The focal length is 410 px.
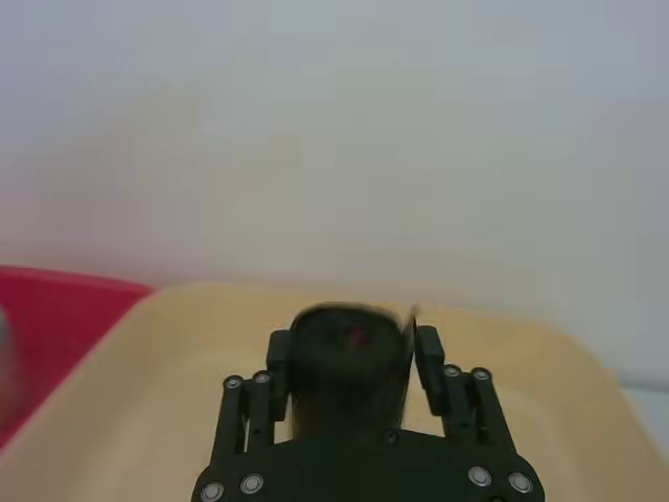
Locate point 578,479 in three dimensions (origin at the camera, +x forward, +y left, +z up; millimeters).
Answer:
(289, -175, -162)

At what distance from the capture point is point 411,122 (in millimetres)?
301

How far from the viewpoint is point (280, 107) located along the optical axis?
319 millimetres

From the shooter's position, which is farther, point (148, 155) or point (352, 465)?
point (148, 155)

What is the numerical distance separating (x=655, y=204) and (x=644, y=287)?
7.5cm

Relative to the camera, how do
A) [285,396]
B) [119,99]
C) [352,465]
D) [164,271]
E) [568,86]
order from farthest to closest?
1. [164,271]
2. [119,99]
3. [568,86]
4. [285,396]
5. [352,465]

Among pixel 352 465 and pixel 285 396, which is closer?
pixel 352 465

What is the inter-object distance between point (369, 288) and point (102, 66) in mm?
294

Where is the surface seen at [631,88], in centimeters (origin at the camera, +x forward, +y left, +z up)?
(25.6, -18.9, 10.3)

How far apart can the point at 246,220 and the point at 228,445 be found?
0.906 ft

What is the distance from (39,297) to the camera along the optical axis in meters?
0.362

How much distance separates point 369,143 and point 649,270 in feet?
0.793

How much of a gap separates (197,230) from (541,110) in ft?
1.007

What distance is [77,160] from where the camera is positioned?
0.388 m

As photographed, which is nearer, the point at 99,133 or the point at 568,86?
the point at 568,86

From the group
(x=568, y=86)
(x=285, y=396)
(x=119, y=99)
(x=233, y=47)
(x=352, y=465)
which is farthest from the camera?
(x=119, y=99)

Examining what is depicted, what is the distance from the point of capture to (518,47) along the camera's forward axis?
0.260 meters

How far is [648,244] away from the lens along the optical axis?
31.1cm

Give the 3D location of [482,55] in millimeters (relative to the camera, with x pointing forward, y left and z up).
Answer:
(265, -98, 127)

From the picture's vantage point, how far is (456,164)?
0.312m

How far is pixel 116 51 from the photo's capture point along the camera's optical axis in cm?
32.2

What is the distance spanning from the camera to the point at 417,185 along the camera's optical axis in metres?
0.328

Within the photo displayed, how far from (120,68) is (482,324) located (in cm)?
35.9
